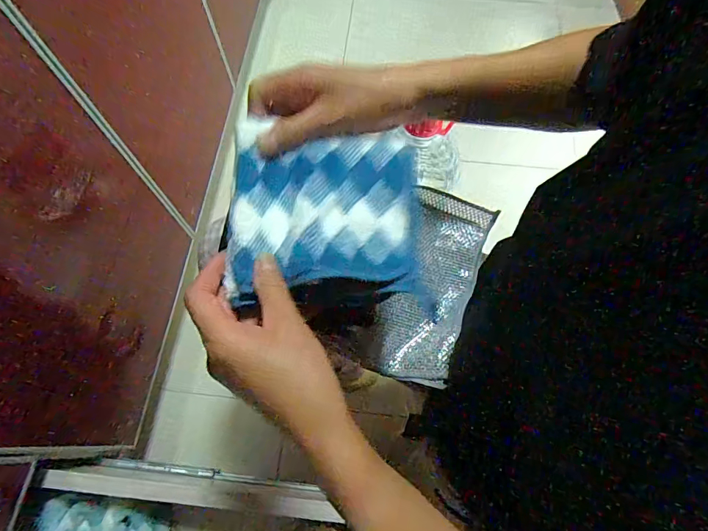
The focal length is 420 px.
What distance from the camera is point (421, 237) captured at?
1.472 feet

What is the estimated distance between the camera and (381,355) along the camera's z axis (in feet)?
1.378

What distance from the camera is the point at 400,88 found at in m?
0.321

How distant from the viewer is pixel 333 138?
0.322m

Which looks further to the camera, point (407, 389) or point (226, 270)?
point (407, 389)

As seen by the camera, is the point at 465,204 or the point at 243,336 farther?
the point at 465,204

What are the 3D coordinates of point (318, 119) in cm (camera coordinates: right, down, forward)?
(-2.7, -11.2, 31.9)

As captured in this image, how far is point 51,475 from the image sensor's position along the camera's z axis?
1.637ft

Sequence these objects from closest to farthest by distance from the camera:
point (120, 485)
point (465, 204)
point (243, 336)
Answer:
point (243, 336) < point (465, 204) < point (120, 485)

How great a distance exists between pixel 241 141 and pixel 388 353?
24.2cm

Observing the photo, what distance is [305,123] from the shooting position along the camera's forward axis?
0.320m

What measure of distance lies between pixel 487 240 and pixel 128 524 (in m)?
0.567

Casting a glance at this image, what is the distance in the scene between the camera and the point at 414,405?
38.9cm

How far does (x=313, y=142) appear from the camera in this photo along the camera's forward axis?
0.322 m

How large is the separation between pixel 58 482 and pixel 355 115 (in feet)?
1.784

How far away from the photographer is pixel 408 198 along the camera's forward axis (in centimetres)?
44.9

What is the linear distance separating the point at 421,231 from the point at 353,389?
0.179m

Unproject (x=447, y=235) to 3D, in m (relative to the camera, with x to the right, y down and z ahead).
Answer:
(0.101, -0.032, 0.448)

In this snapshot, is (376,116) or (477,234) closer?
(376,116)

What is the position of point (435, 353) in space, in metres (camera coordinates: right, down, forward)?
(0.080, 0.087, 0.411)

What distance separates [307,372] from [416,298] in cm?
20.3

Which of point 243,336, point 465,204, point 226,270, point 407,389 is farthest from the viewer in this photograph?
point 465,204

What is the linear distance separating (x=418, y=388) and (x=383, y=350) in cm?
5.1
